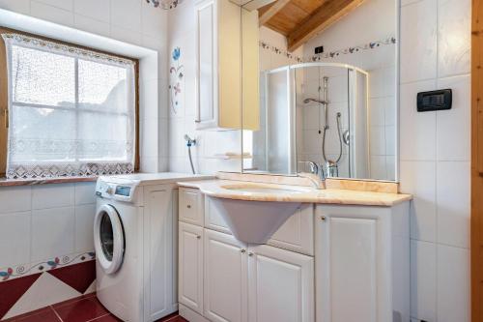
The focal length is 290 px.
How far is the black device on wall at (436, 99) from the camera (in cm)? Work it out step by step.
Edges: (416, 102), (452, 99)
Physical size ~ 16.2 cm
Size in pixels = sqrt((452 - 416)**2 + (102 - 99)**2) = 36 px
Depth = focal length * physical size / size in pixels = 290 * 16.2 / 36 = 130.5 cm
